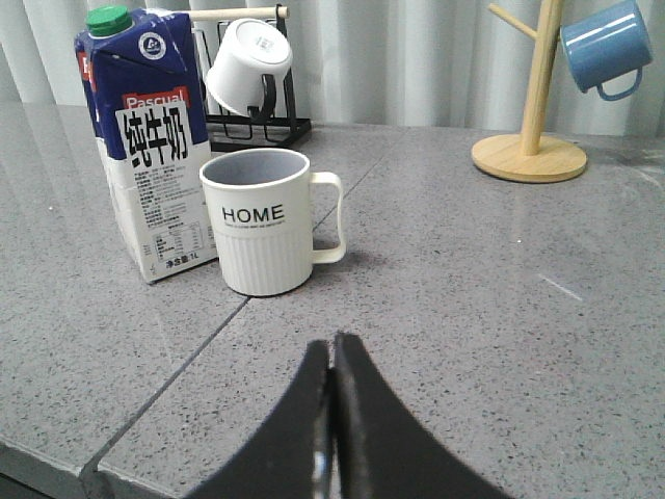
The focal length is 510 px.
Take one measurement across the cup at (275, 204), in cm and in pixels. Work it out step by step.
True span: about 11.4 cm
Endpoints: (263, 149), (295, 286)
Span in the image = sqrt((295 - 263)^2 + (286 - 149)^2) = 141 px
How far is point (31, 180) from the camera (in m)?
0.65
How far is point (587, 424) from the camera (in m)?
0.28
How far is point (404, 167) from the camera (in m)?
0.62
